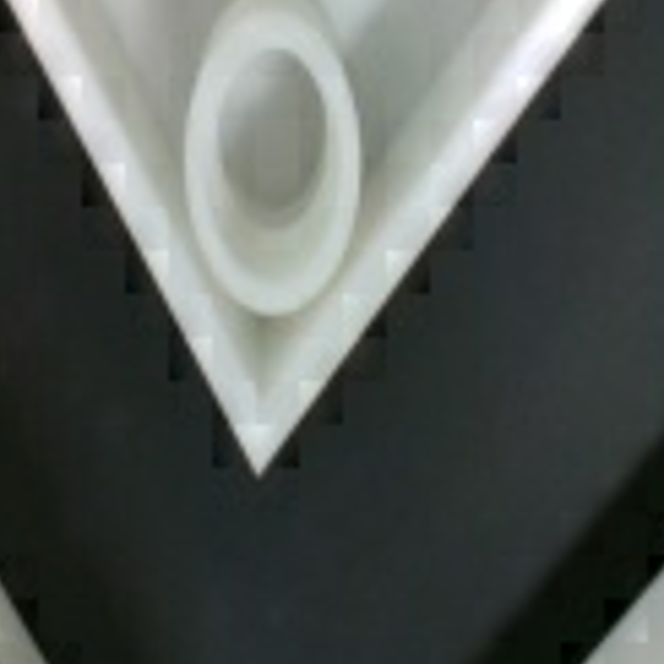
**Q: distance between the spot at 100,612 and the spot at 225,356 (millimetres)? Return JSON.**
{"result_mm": 65}

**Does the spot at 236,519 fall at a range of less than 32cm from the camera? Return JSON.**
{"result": true}

